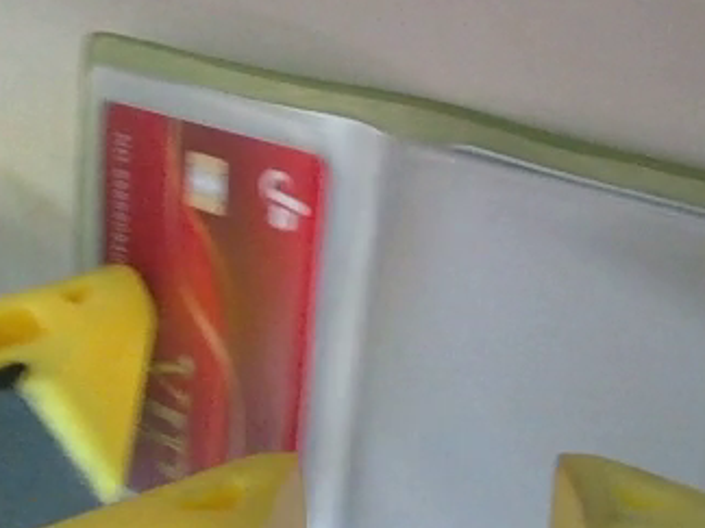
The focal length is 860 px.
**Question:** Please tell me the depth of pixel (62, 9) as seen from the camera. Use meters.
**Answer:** 0.205 m

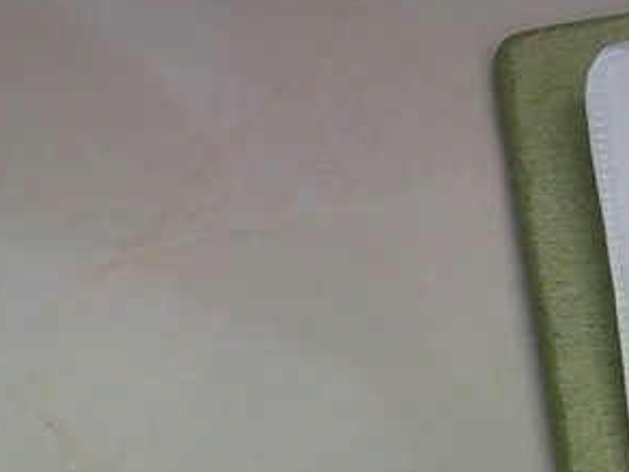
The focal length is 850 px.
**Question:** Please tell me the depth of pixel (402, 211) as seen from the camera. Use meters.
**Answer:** 0.103 m

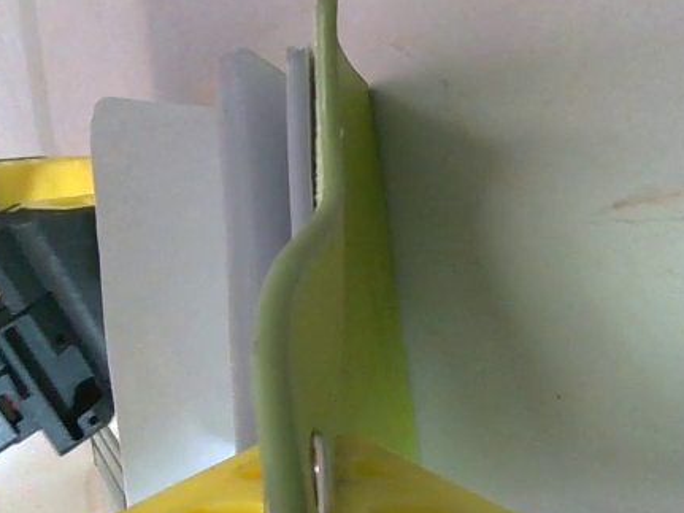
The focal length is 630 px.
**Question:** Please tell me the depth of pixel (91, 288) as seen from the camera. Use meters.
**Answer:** 0.151 m

